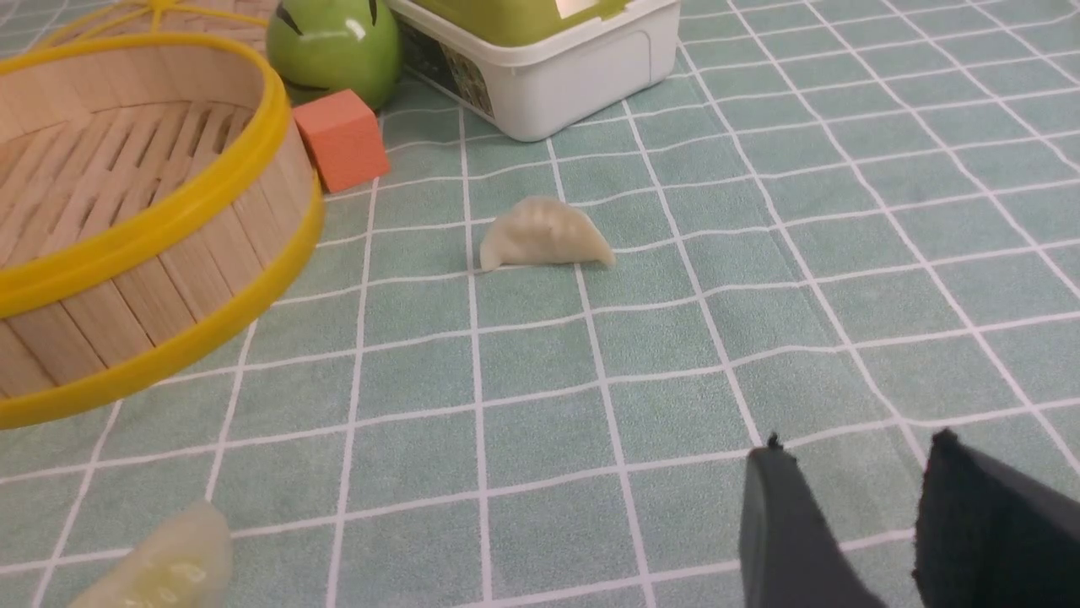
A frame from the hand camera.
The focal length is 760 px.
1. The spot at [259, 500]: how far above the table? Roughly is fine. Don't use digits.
zero centimetres
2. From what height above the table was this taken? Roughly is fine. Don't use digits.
twenty-two centimetres
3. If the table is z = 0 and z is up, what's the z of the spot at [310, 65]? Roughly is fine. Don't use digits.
five centimetres
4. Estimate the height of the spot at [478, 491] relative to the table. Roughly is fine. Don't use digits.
zero centimetres
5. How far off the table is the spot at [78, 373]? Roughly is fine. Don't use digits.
two centimetres
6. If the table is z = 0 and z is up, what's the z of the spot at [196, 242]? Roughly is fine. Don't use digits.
five centimetres
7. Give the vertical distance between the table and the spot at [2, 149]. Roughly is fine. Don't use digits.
three centimetres
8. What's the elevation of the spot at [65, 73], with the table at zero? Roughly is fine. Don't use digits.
five centimetres
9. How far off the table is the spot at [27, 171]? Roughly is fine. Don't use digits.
three centimetres
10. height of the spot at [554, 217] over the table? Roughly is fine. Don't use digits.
two centimetres
